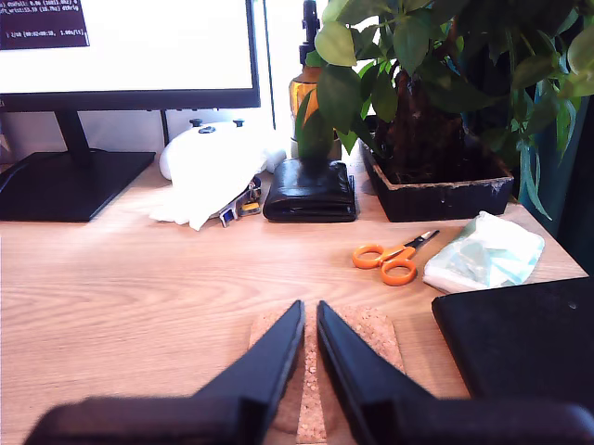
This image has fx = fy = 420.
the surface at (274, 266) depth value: 36.9 cm
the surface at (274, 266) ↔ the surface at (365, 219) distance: 11.7 cm
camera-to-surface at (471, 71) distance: 39.1 cm
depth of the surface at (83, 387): 27.0 cm
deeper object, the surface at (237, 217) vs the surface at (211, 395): The surface at (237, 217)
